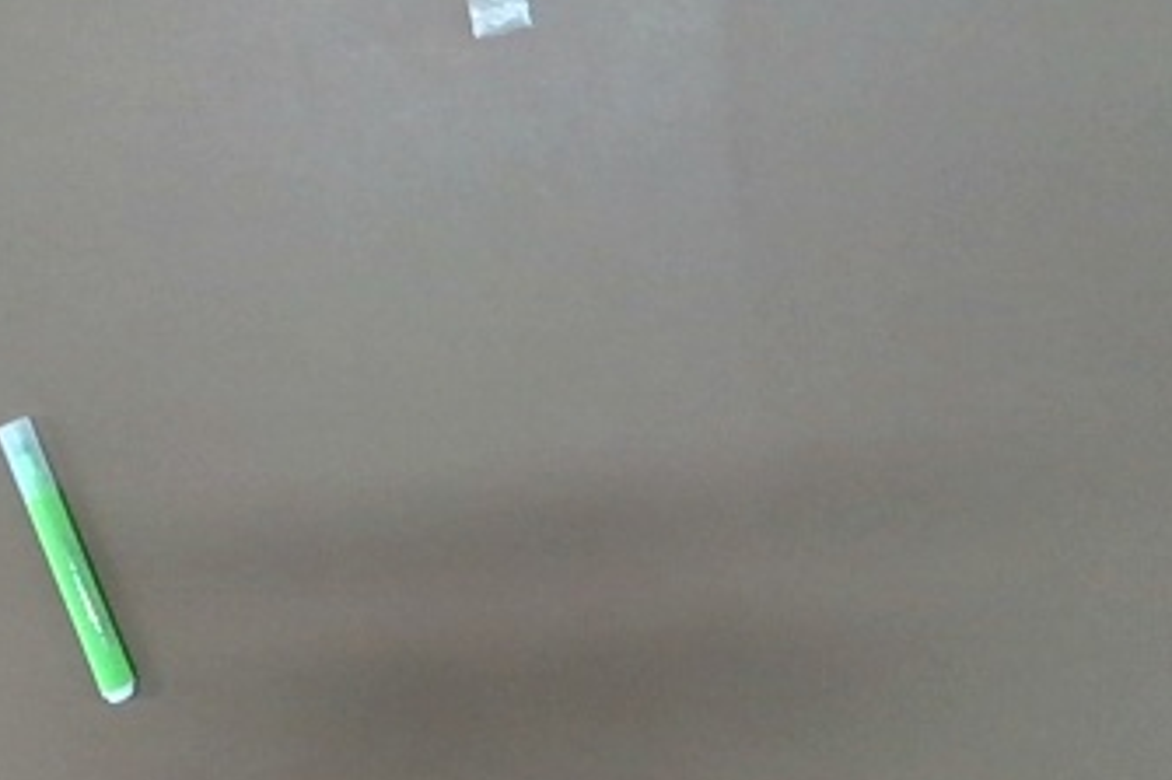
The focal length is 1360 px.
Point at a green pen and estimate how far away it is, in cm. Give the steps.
Pixel: (26, 452)
Edge pixels: (12, 421), (125, 700)
Span in pixels = sqrt((125 - 12)^2 + (700 - 421)^2) = 301 px
Real span ≈ 13.3 cm
Depth = focal length * real span / span in pixels = 1360 * 13.3 / 301 = 60.1 cm
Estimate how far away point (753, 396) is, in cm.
56.7
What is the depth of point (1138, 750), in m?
0.565
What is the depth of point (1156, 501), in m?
0.556
